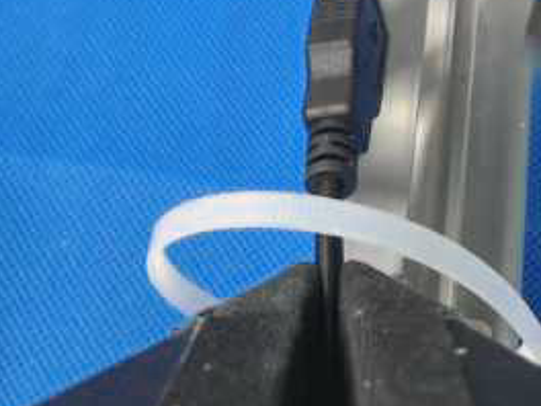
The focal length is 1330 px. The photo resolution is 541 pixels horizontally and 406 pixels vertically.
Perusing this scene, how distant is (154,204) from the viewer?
24.7 centimetres

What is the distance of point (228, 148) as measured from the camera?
25.2 centimetres

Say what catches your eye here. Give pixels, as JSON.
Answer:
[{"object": "wire", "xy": [347, 68]}]

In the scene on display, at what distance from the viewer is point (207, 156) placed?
0.251 meters

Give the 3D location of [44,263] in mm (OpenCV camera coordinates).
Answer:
(-40, 11, 241)

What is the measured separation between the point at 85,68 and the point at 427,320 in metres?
0.149

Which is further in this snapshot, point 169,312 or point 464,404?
point 169,312

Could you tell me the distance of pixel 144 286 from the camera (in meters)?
0.238

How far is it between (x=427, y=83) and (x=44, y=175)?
0.241 ft

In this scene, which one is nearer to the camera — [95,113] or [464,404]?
[464,404]

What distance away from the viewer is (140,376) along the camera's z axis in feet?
0.363

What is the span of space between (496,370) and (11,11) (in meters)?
0.182

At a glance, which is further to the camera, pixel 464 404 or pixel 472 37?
pixel 472 37

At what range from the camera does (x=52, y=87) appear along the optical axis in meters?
0.260

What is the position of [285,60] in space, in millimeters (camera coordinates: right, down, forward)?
(3, -28, 262)

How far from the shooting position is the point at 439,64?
231 mm

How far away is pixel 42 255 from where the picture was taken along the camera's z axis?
0.242 m

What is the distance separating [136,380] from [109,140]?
0.485ft
